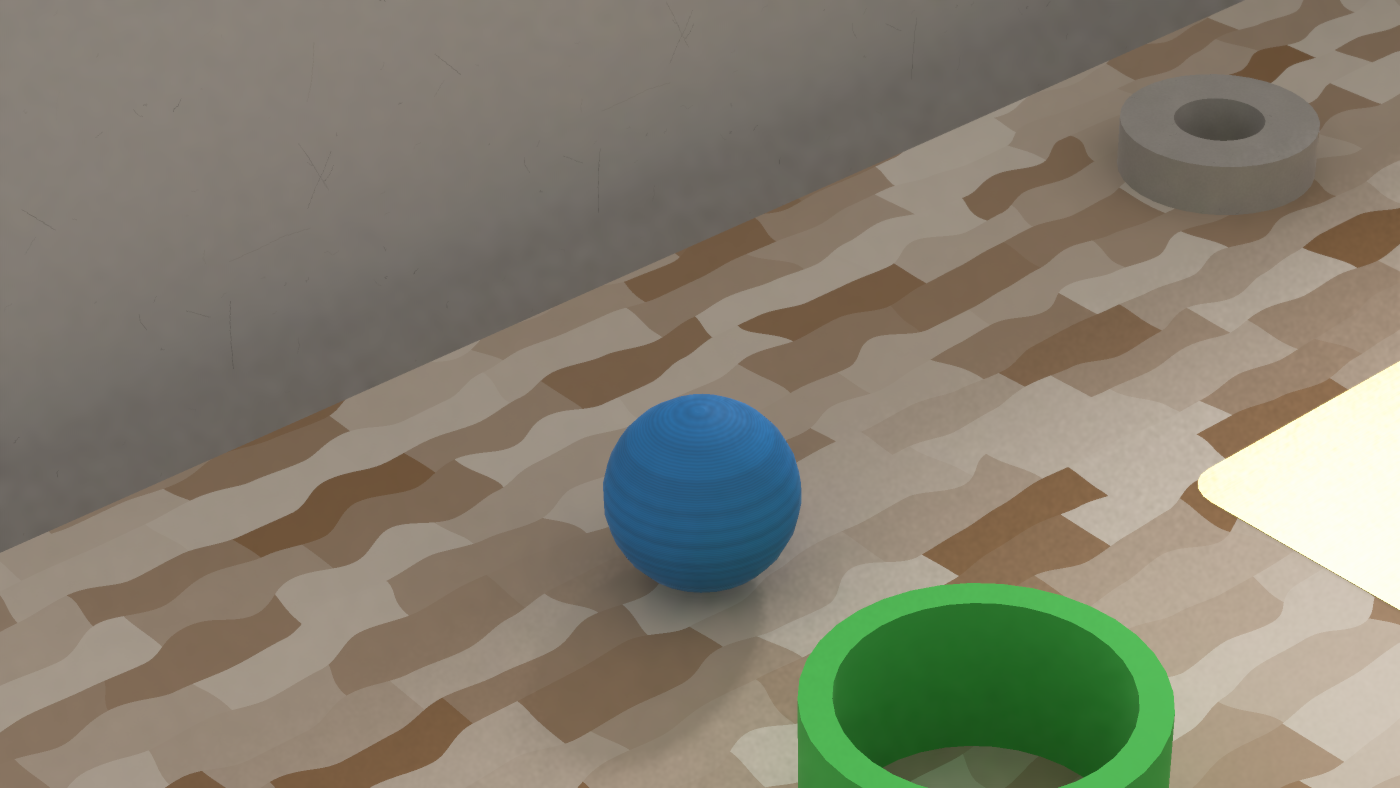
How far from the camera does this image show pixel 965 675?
0.777 meters

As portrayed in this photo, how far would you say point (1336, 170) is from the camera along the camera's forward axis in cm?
104.9

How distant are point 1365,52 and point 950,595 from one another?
1.458 ft

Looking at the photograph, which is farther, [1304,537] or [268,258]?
[268,258]

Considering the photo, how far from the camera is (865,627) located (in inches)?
29.79

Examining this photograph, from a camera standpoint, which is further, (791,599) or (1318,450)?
(1318,450)

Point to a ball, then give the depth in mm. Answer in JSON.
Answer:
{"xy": [702, 493], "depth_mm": 814}

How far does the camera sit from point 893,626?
0.760 metres

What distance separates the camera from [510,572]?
33.89 inches

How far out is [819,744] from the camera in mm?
718

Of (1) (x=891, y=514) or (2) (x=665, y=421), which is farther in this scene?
(1) (x=891, y=514)

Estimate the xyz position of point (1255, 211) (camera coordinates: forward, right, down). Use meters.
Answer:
(1.025, 0.193, -0.063)

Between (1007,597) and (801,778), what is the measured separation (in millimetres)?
75

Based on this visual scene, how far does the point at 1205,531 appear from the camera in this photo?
2.852ft

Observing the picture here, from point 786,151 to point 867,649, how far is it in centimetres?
39.7

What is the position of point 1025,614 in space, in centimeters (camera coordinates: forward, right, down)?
(76.3, 8.4, 5.7)

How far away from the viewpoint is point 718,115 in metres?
1.089

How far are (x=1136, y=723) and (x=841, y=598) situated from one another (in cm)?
13.1
